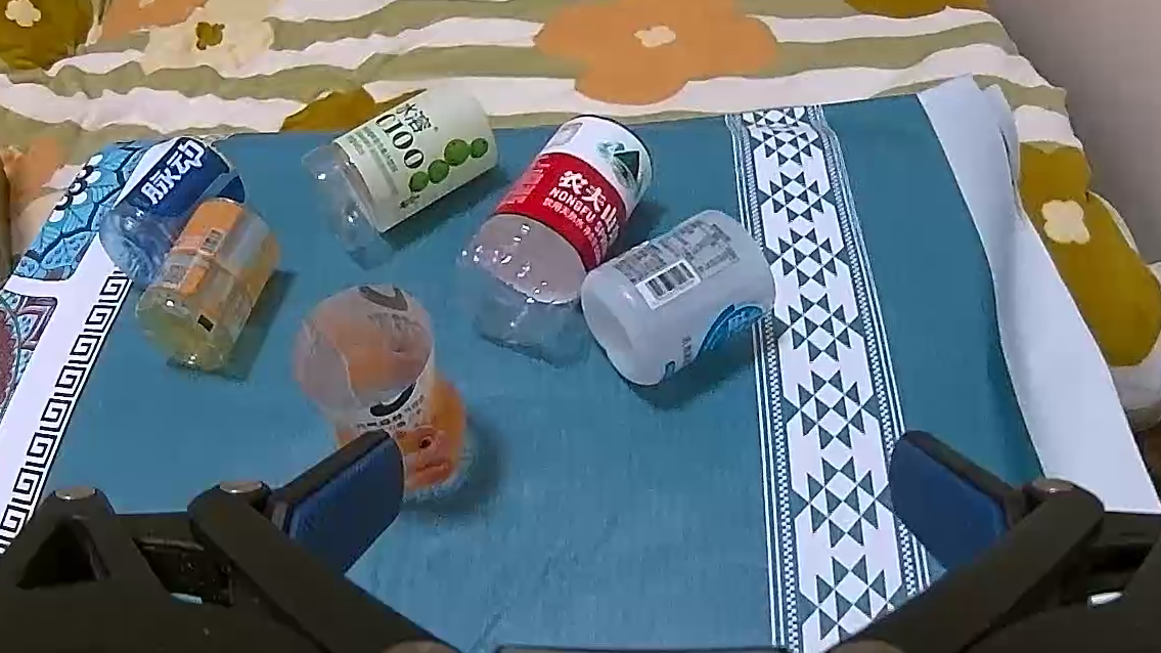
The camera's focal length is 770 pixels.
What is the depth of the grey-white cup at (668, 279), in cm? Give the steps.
Real size ≈ 5.5 cm
Edge pixels: (645, 243), (711, 348)
Size in pixels = sqrt((711 - 645)^2 + (348 - 243)^2) = 124 px
Distance from the camera = focal length * real size / size in pixels = 770 * 5.5 / 124 = 34.2 cm
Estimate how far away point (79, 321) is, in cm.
39.2
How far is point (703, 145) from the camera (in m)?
0.482
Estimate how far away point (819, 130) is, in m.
0.501
